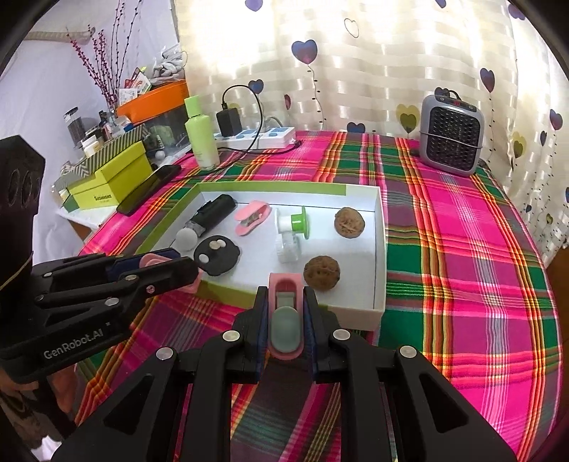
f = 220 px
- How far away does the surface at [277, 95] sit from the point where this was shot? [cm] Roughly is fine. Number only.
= 50
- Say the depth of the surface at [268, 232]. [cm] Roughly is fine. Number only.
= 24
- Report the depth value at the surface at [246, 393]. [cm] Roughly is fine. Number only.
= 13
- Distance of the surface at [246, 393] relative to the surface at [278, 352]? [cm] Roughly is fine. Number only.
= 7
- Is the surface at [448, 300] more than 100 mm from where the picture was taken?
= yep
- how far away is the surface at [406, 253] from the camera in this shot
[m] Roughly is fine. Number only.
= 0.19
